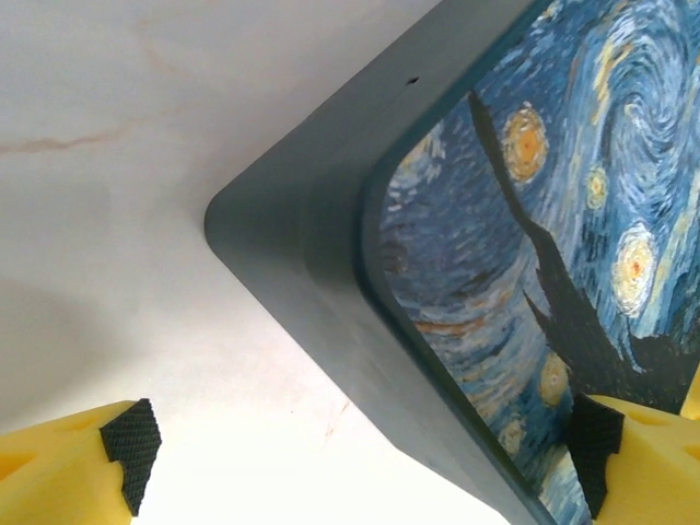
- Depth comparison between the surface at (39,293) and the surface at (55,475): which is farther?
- the surface at (39,293)
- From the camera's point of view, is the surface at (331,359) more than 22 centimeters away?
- nope
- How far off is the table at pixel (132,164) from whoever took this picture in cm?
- about 10 centimeters
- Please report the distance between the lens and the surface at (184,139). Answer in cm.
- about 11 centimeters
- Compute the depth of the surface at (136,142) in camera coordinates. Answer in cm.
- about 10 centimeters
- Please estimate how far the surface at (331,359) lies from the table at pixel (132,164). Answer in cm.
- about 7 centimeters
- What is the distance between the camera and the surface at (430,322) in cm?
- about 7 centimeters
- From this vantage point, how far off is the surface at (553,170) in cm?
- about 9 centimeters
